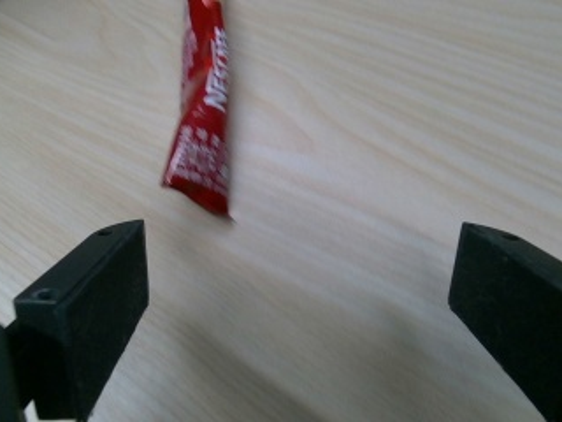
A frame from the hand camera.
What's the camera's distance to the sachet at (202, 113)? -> 126 millimeters
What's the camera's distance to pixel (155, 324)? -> 113 millimeters
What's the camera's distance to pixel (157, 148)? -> 142 millimeters
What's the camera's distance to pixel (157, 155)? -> 140 millimeters
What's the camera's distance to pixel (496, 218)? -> 133 millimeters
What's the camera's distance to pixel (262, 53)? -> 165 millimeters
